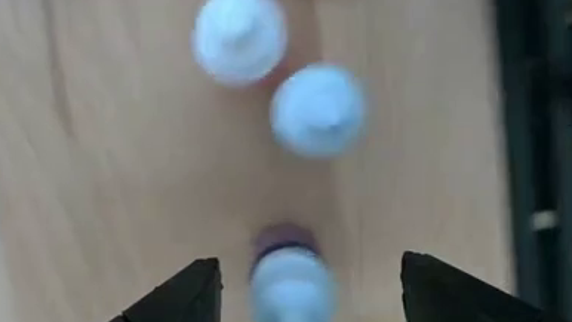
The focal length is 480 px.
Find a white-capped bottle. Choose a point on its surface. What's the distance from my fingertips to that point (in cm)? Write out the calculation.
Where the fingertips would meet: pixel (307, 267), depth ≈ 11.0 cm
White-capped bottle: pixel (291, 281), depth ≈ 9.2 cm
Forward = object depth - fingertip depth = 9.2 - 11.0 = -1.8 cm
Right of the fingertips ≈ -0.5 cm
Down from the fingertips ≈ 0.0 cm
Distance = sqrt(forward^2 + right^2 + down^2) = sqrt((-1.8)^2 + (-0.5)^2 + 0.0^2) = 1.9 cm
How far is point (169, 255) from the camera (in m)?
0.13
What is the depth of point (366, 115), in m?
0.13
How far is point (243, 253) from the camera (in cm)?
13.2
